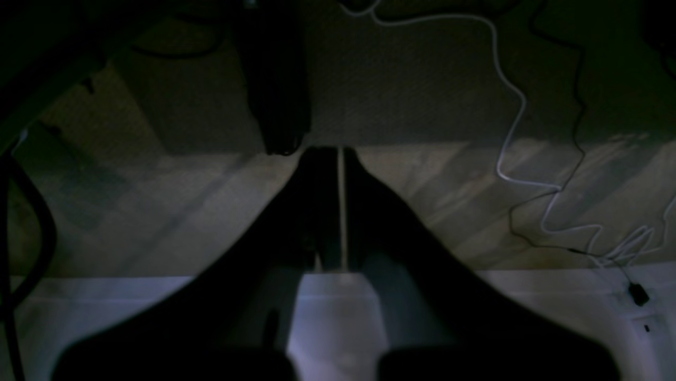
3D distance between the spot at pixel [647, 239] and the spot at pixel [111, 142] (inches) ... 73
the spot at pixel [100, 267] z-depth (inches) ... 45
closest to lens, the spot at pixel [647, 239] or the spot at pixel [658, 177] ... spot at pixel [658, 177]
depth of the spot at pixel [595, 201] (inches) ... 37
depth reading for the spot at pixel [567, 106] (inches) ... 27
camera depth of the spot at pixel [111, 142] (inches) ... 28
the spot at pixel [217, 100] distance from lens (inches) ... 25
